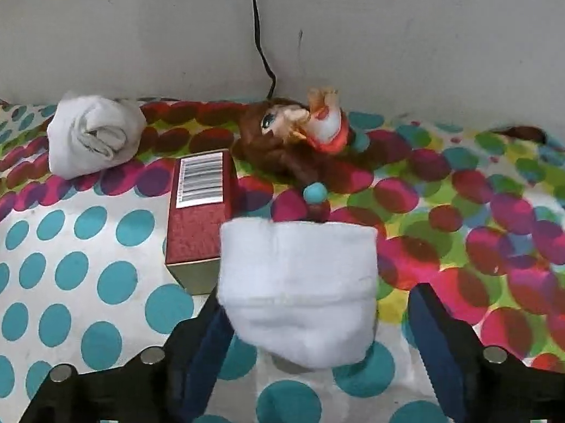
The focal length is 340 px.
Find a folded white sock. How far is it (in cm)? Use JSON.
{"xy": [297, 291], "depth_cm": 8.9}
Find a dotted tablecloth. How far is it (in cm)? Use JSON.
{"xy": [79, 323], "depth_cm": 12.3}
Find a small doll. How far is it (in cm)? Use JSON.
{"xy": [302, 133], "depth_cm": 14.8}
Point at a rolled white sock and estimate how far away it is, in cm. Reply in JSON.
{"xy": [96, 136], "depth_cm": 15.9}
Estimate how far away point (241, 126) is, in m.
0.170
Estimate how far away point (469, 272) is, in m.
0.146
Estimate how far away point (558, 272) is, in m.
0.143
